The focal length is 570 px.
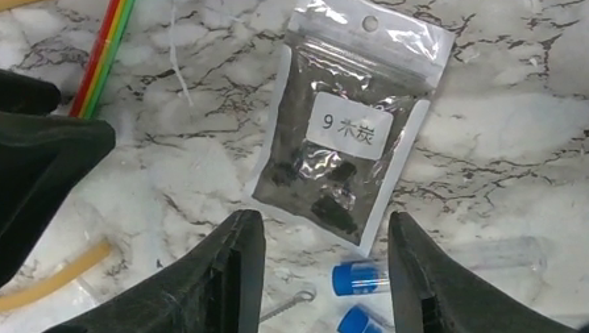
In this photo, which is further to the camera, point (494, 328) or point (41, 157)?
point (41, 157)

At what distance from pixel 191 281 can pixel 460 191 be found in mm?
144

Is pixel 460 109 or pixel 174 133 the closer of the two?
pixel 460 109

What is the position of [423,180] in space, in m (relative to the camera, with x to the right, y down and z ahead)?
(0.051, 0.006, 0.220)

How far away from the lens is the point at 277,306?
262 millimetres

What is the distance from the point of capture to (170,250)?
10.65 inches

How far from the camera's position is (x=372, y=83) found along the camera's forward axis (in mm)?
207

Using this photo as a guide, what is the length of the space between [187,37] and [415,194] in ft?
0.36

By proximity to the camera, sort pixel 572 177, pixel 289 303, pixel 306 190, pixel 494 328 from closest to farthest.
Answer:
pixel 494 328
pixel 572 177
pixel 306 190
pixel 289 303

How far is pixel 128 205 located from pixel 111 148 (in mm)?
34

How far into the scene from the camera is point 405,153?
213mm

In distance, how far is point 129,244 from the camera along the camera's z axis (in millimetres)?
277

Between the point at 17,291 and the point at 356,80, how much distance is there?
8.56 inches

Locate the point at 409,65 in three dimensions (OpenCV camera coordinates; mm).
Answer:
(41, -36, 202)

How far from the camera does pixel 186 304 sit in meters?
0.09

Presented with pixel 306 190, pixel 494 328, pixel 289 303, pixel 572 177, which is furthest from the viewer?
pixel 289 303

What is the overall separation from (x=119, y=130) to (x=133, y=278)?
0.07 m

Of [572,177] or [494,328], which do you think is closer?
[494,328]

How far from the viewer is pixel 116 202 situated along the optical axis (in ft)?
0.89

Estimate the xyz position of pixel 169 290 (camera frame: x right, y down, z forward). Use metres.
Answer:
(-0.020, 0.020, 0.094)

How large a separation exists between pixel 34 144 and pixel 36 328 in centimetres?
15.4

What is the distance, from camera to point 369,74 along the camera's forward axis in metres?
0.21

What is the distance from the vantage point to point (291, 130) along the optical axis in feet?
0.74
